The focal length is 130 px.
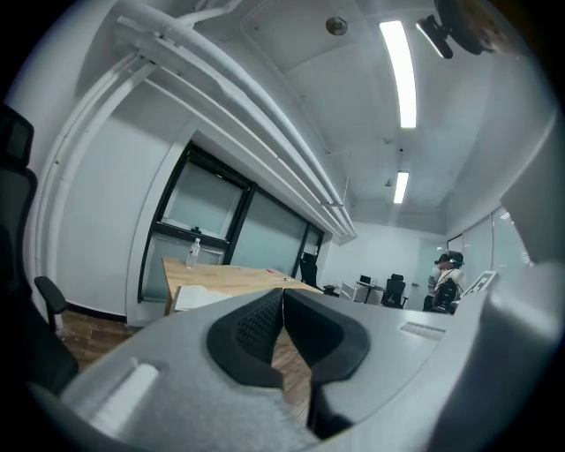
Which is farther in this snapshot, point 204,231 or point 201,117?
point 204,231

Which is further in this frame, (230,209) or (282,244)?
(282,244)

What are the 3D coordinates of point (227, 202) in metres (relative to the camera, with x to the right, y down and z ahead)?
(-0.674, -0.276, 1.593)

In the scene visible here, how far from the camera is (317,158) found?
7.242 feet

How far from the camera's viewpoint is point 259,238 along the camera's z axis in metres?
2.064

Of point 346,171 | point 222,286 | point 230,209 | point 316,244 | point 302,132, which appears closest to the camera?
point 222,286

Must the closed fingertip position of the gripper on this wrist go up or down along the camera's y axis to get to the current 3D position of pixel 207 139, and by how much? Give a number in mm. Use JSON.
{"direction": "up", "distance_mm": 842}

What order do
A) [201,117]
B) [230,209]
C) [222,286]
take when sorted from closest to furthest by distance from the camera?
[222,286], [201,117], [230,209]

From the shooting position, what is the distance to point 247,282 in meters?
1.037

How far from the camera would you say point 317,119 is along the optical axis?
6.170 feet

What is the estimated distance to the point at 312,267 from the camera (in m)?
2.197

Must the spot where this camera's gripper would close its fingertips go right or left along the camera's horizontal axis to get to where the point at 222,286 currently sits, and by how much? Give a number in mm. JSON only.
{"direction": "left", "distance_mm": 392}

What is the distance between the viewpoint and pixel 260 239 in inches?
81.73

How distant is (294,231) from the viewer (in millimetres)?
2730

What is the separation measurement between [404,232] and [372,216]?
3.659 feet

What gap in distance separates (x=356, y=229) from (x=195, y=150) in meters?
4.539

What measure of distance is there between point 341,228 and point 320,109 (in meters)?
2.902

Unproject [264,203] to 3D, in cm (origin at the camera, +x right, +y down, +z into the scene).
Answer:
(-26.0, -32.8, 204.3)

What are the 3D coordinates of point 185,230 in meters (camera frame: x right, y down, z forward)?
(-0.993, 0.066, 1.219)

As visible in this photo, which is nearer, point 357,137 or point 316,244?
point 357,137

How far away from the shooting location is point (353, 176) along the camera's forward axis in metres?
3.078

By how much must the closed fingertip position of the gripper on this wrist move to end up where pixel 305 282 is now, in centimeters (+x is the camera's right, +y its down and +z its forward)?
(43.2, 101.0, 221.6)

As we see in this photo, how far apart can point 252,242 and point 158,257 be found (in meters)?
1.214

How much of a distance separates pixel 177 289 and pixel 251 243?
4.626ft

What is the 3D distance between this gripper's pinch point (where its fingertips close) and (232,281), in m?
0.991

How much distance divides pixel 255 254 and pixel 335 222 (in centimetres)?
225.1

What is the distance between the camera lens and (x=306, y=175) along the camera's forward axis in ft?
5.220
